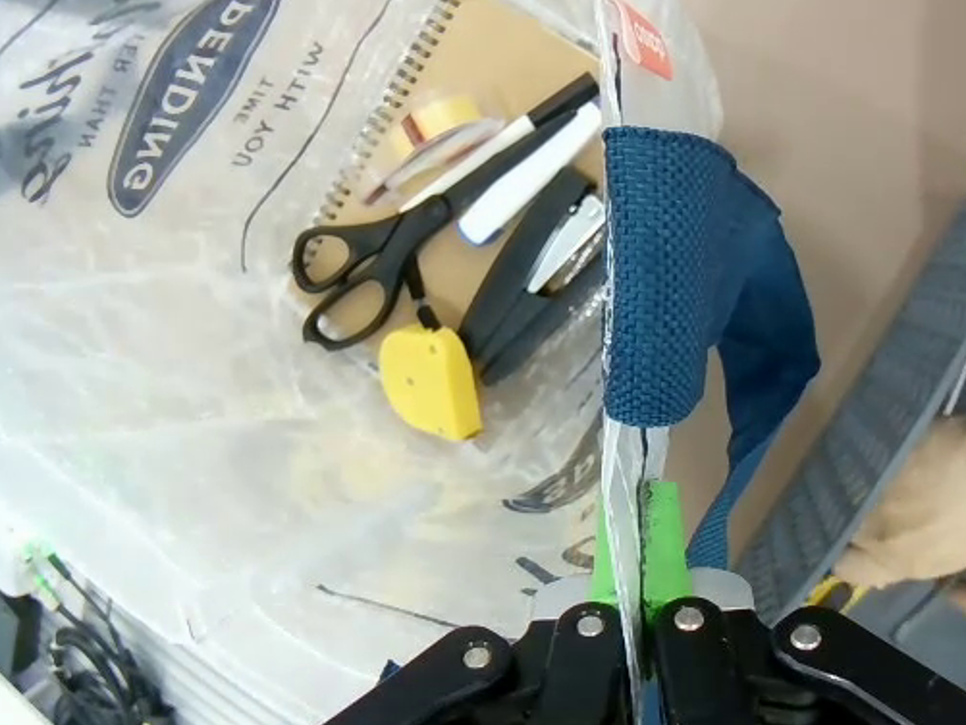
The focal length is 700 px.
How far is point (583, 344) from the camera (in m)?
0.389
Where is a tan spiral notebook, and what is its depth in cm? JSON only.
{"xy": [502, 53], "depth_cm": 36.5}
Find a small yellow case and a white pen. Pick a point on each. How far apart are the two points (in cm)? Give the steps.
Small yellow case: pixel (434, 382), depth ≈ 35.3 cm
White pen: pixel (533, 176), depth ≈ 34.9 cm
Difference in the image plane ≈ 11.7 cm
Depth difference = 35.3 - 34.9 = 0.4 cm
Total distance = √(difference in the image plane² + depth difference²) = √(11.7² + 0.4²) = 11.7 cm
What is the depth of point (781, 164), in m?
0.354
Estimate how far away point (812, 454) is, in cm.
36.8
